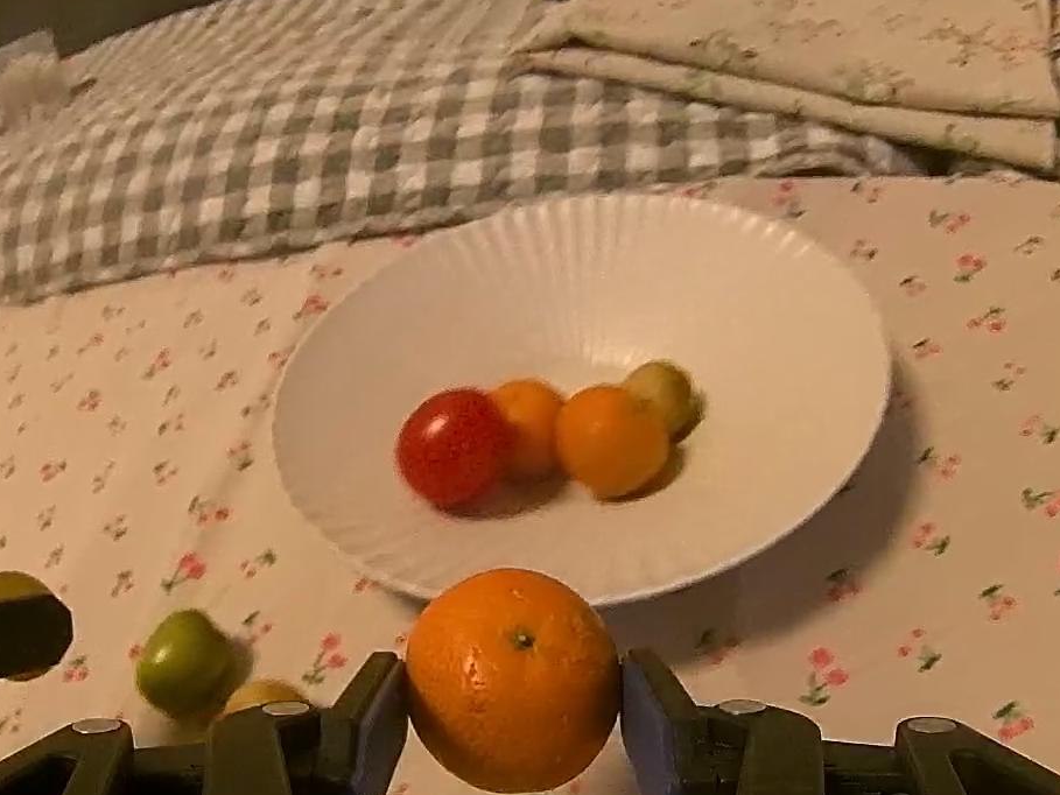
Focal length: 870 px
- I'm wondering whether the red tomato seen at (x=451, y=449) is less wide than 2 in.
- Yes
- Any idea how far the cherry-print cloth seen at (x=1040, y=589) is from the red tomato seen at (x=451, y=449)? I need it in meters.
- 0.187 m
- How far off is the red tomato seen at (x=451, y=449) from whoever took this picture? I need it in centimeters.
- 26.9 cm
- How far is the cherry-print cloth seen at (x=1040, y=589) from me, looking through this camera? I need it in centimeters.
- 22.6 cm
